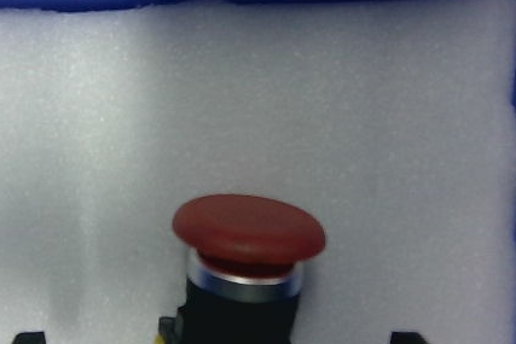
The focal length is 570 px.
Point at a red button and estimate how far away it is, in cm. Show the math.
Location: (258, 233)
Endpoints: (172, 223), (324, 247)
Size in pixels = sqrt((324 - 172)^2 + (247 - 223)^2) = 154 px
True size ≈ 4.5 cm
Distance from the camera = focal length * true size / size in pixels = 570 * 4.5 / 154 = 16.7 cm
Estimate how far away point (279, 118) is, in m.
0.178
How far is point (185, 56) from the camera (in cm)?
17.6
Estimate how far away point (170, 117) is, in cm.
17.9
